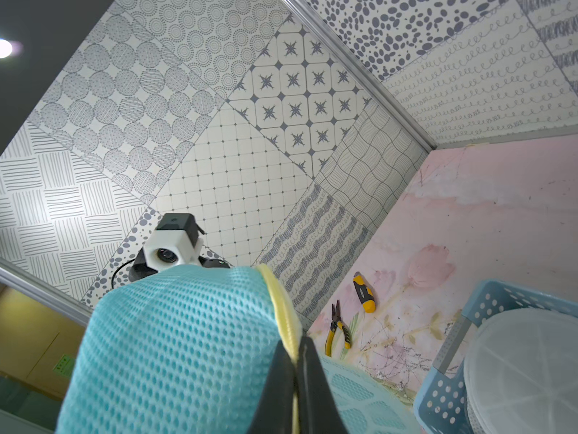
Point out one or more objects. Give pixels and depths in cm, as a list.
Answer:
- white round lid (549,375): 28.0 cm
- blue perforated basket (448,394): 34.3 cm

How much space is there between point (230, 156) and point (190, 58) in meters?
0.263

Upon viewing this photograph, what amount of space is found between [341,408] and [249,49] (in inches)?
31.43

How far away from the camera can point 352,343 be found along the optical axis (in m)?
0.608

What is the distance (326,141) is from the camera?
76.8 centimetres

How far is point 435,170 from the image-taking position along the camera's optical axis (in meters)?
0.715

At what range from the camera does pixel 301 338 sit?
86 mm

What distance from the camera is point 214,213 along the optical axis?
730mm

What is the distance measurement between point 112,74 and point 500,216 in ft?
3.129

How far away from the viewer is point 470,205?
21.48 inches

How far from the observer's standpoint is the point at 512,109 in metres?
0.526

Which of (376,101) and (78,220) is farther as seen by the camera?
(376,101)

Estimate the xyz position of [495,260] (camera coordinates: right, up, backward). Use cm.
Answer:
(37.5, -7.4, -43.6)

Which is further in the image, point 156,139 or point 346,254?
point 346,254

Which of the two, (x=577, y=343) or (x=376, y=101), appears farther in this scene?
(x=376, y=101)

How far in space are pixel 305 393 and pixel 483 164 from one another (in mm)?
711

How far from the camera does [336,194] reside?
79.9 cm

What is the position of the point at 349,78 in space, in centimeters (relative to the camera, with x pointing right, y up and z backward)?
(19.0, 40.8, -75.5)
